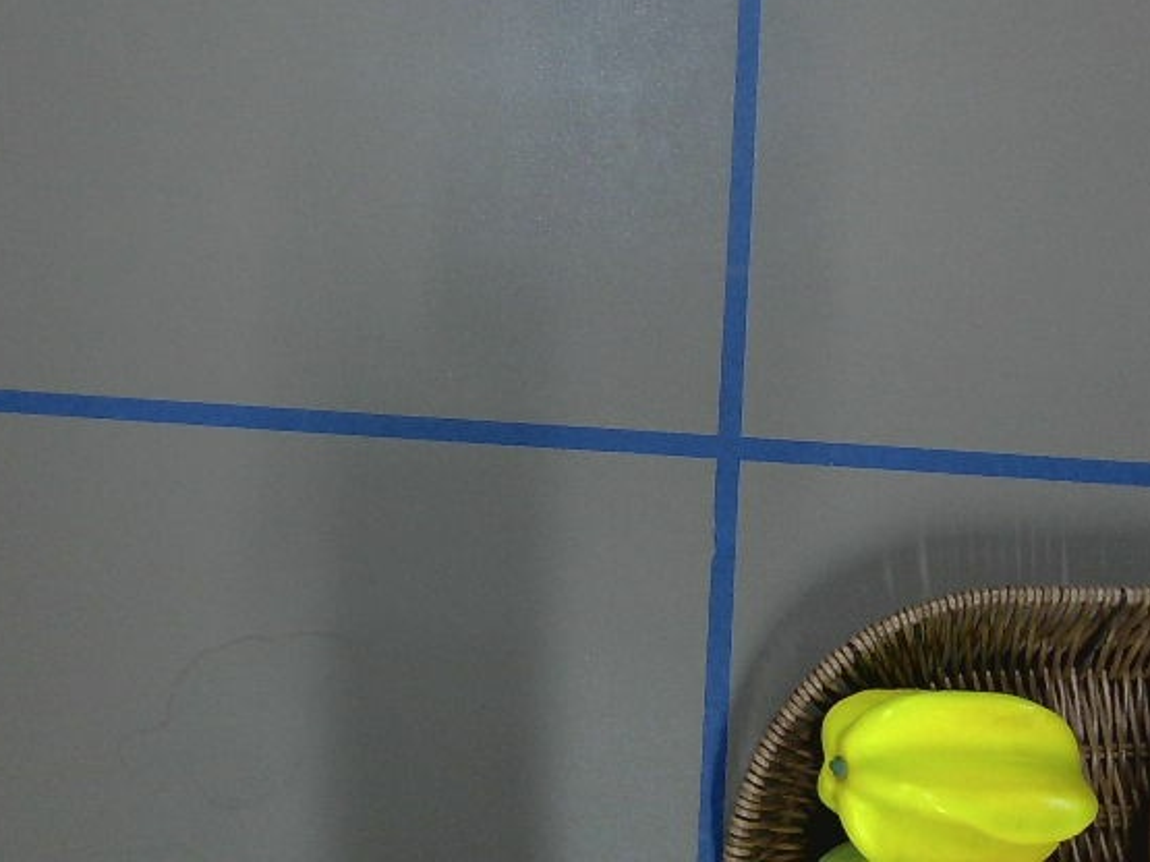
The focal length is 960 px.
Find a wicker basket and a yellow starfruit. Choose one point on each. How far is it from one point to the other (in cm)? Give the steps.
Wicker basket: pixel (1128, 664), depth ≈ 38.5 cm
Yellow starfruit: pixel (933, 773), depth ≈ 33.4 cm
Gap across the image ≈ 10.1 cm
Depth gap = 38.5 - 33.4 = 5.1 cm
Straight-line distance = √(gap across the image² + depth gap²) = √(10.1² + 5.1²) = 11.3 cm
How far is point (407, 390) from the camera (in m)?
0.421
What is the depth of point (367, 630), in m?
0.406
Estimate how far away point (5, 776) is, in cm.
40.1
